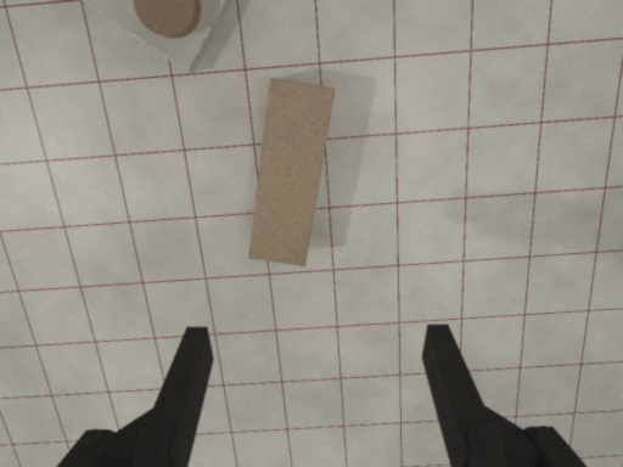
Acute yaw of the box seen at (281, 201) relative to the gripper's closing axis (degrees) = 80°
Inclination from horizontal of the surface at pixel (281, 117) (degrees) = 0°
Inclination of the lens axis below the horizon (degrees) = 71°
